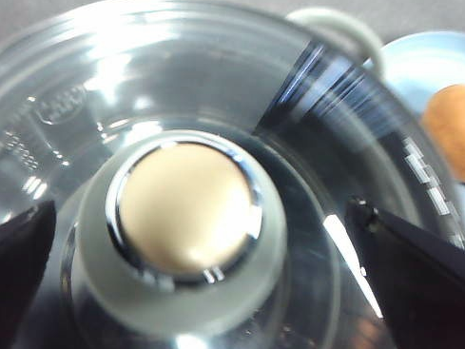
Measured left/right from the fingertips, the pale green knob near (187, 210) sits 4 millimetres left.
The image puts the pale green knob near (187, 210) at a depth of 126 millimetres.
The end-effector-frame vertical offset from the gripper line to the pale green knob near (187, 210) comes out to 4 millimetres up.
